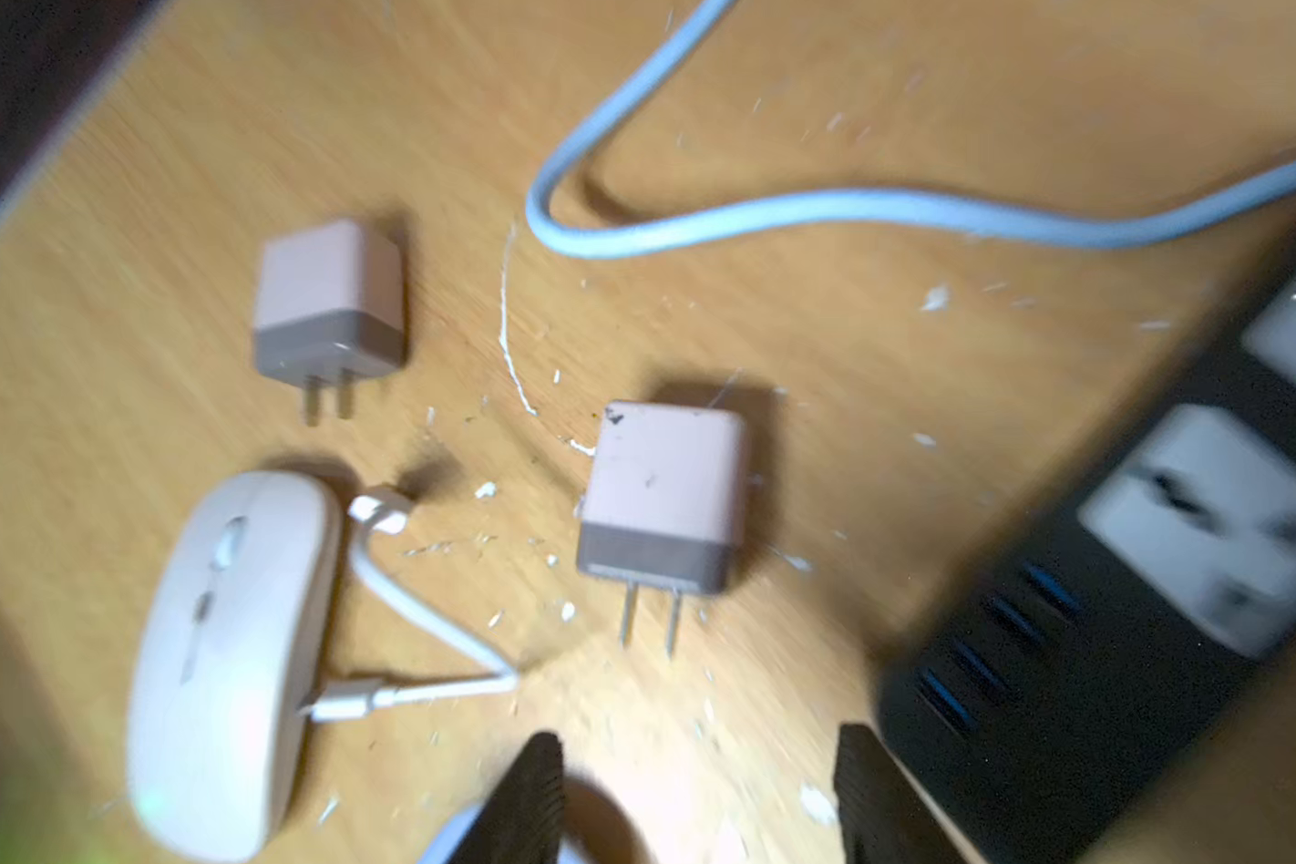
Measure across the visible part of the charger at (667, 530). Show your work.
True size ≈ 4.1 cm
Edges: (581, 521), (742, 538)
Size in the image = √((742 − 581)² + (538 − 521)²) = 162 px
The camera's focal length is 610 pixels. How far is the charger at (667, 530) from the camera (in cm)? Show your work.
Depth = focal length × true size ÷ size in the image = 610 × 4.1 ÷ 162 = 15.4 cm
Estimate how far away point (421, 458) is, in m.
0.205
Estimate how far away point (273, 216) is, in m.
0.243
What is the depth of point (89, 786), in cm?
21.4
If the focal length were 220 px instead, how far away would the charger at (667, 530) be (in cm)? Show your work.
Depth = focal length × true size ÷ size in the image = 220 × 4.1 ÷ 162 = 5.6 cm
